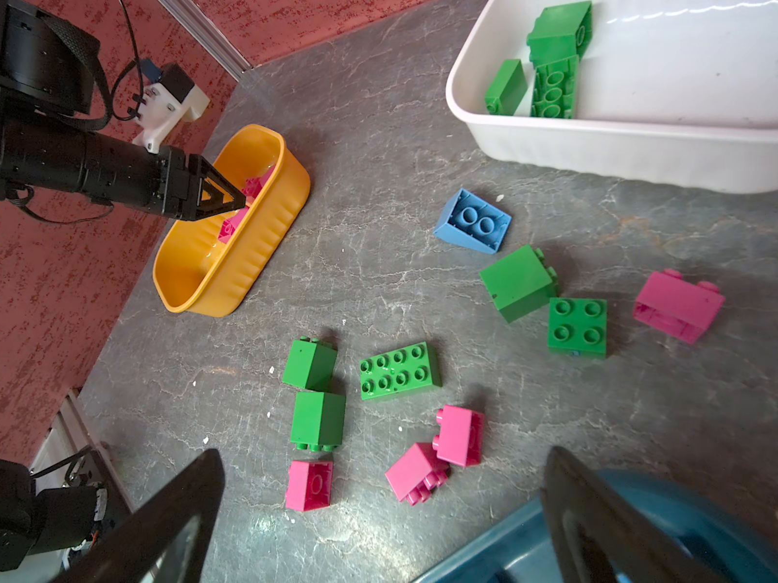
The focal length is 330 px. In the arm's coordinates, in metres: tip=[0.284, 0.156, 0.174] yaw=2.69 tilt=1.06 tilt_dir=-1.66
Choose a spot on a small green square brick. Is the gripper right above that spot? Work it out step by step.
Small green square brick: pixel (521, 284)
Spot straight below the gripper: (504, 468)
Offset right in the picture ≈ 0.038 m
Offset up in the picture ≈ 0.103 m
Picture right, in the arm's axes = (cos(yaw), sin(yaw)) = (cos(2.69), sin(2.69)) = (-0.900, 0.436)
Picture up, in the arm's axes = (-sin(yaw), cos(yaw)) = (-0.436, -0.900)
Move = offset right × picture right + offset up × picture up = 0.038 × (-0.900, 0.436) + 0.103 × (-0.436, -0.900) = (-0.079, -0.076) m
New position = tip + move = (0.284, 0.156) + (-0.079, -0.076) = (0.205, 0.080) m
Length of the move = √((-0.079)² + (-0.076)²) = 0.110 m
Lined up (within 0.02 m)? 0.110 ≥ 0.02, so no
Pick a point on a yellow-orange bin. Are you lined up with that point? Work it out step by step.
Yellow-orange bin: pixel (226, 265)
Spot straight below the gripper: (504, 468)
Offset right in the picture ≈ -0.267 m
Offset up in the picture ≈ 0.200 m
Picture right, in the arm's axes = (cos(yaw), sin(yaw)) = (cos(2.69), sin(2.69)) = (-0.900, 0.436)
Picture up, in the arm's axes = (-sin(yaw), cos(yaw)) = (-0.436, -0.900)
Move = offset right × picture right + offset up × picture up = -0.267 × (-0.900, 0.436) + 0.200 × (-0.436, -0.900) = (0.153, -0.296) m
New position = tip + move = (0.284, 0.156) + (0.153, -0.296) = (0.437, -0.140) m
Length of the move = √(0.153² + (-0.296)²) = 0.333 m
Lined up (within 0.02 m)? 0.333 ≥ 0.02, so no
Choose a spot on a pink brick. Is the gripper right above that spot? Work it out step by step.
Pink brick: pixel (677, 306)
Spot straight below the gripper: (504, 468)
Offset right in the picture ≈ 0.110 m
Offset up in the picture ≈ 0.071 m
Picture right, in the arm's axes = (cos(yaw), sin(yaw)) = (cos(2.69), sin(2.69)) = (-0.900, 0.436)
Picture up, in the arm's axes = (-sin(yaw), cos(yaw)) = (-0.436, -0.900)
Move = offset right × picture right + offset up × picture up = 0.110 × (-0.900, 0.436) + 0.071 × (-0.436, -0.900) = (-0.130, -0.016) m
New position = tip + move = (0.284, 0.156) + (-0.130, -0.016) = (0.154, 0.140) m
Length of the move = √((-0.130)² + (-0.016)²) = 0.131 m
Lined up (within 0.02 m)? 0.131 ≥ 0.02, so no
